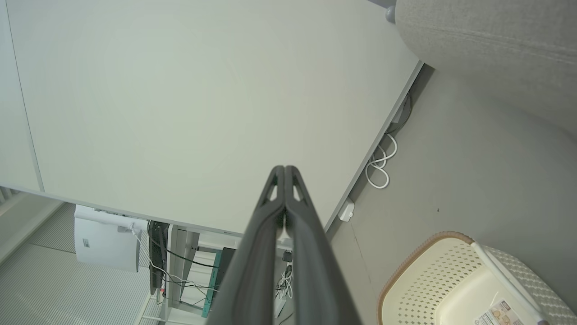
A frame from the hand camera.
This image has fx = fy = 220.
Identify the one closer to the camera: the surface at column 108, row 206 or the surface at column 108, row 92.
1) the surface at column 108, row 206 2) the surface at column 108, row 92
2)
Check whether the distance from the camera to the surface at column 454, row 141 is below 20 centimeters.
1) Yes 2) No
2)
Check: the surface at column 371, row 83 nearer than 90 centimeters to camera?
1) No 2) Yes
2)
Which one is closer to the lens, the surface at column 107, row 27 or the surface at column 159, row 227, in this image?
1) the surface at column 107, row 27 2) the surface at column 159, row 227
1)
